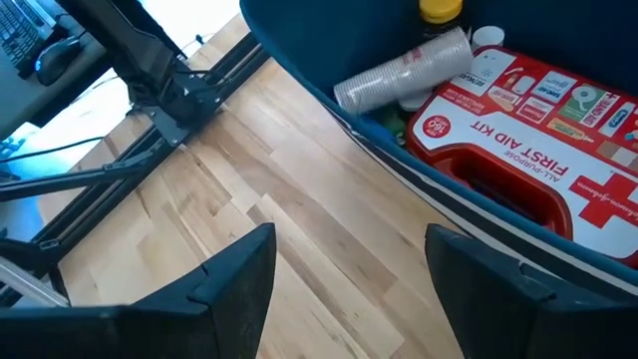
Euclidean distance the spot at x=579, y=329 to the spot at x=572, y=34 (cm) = 41
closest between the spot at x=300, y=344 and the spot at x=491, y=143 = spot at x=491, y=143
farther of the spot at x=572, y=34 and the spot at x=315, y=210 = spot at x=315, y=210
